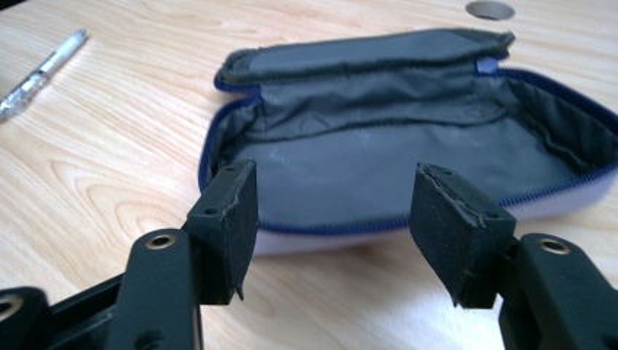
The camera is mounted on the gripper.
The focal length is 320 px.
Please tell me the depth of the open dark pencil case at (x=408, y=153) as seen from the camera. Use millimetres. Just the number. 213
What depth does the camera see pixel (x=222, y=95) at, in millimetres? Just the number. 269
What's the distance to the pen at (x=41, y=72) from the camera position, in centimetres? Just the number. 29.5
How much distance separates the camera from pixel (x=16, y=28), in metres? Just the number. 0.361
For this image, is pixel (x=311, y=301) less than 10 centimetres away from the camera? No.
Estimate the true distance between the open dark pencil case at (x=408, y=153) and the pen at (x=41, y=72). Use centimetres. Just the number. 33.8
